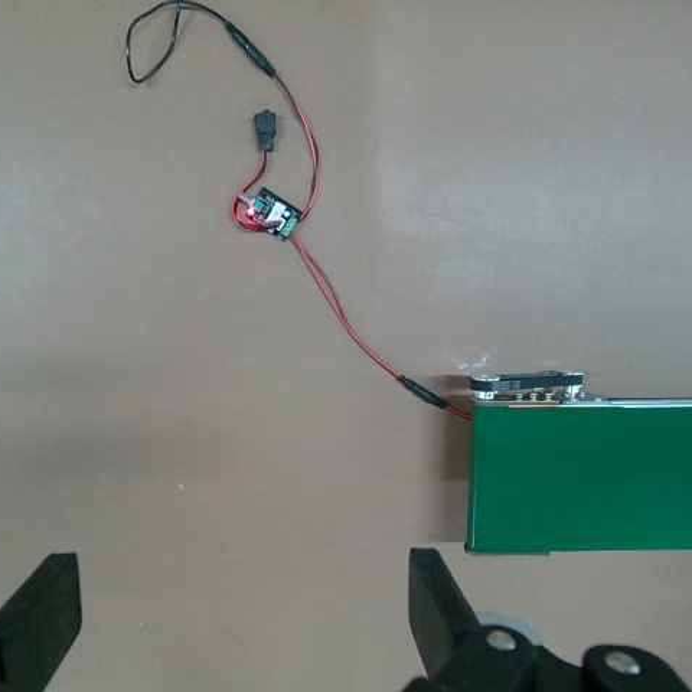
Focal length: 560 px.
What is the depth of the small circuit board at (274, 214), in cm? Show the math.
True size ≈ 4.8 cm
Opposite edges: (253, 200), (293, 227)
Size in pixels = √((293 − 253)² + (227 − 200)²) = 48 px
Distance from the camera = focal length × true size ÷ size in pixels = 560 × 4.8 ÷ 48 = 56.0 cm
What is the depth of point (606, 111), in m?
0.569
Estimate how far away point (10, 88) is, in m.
0.562
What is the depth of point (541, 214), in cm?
58.2
